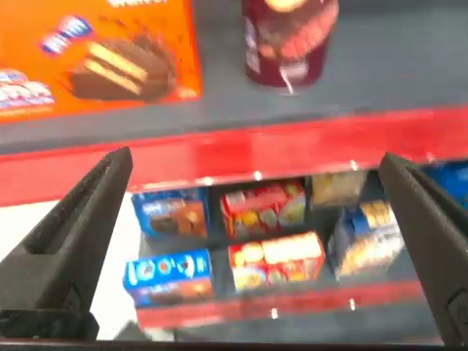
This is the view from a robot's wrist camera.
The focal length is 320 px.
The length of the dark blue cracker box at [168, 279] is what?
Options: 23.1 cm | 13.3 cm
13.3 cm
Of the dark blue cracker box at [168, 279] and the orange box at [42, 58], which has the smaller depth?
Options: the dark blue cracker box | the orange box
the orange box
